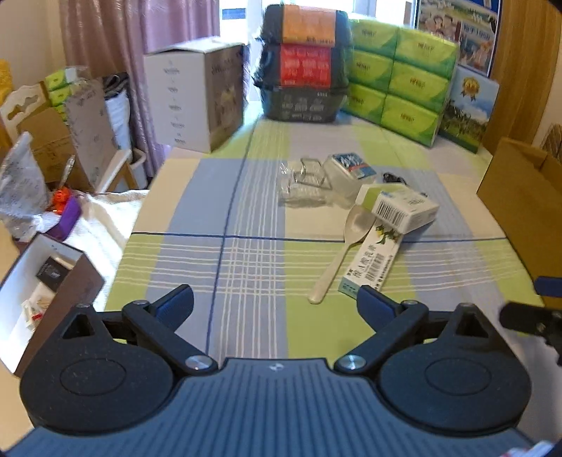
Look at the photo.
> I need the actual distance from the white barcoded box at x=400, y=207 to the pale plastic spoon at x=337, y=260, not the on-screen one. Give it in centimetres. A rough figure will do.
Roughly 9 cm.
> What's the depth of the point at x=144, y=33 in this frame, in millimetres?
Approximately 990 mm.
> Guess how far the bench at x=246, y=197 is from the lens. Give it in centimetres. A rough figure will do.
About 36 cm.
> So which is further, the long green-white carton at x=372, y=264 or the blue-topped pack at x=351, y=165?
The blue-topped pack is farther.
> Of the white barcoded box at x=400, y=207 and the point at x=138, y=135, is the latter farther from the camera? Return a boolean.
True
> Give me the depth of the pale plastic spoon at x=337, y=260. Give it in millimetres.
The camera is 287 mm from the pale plastic spoon at x=337, y=260.
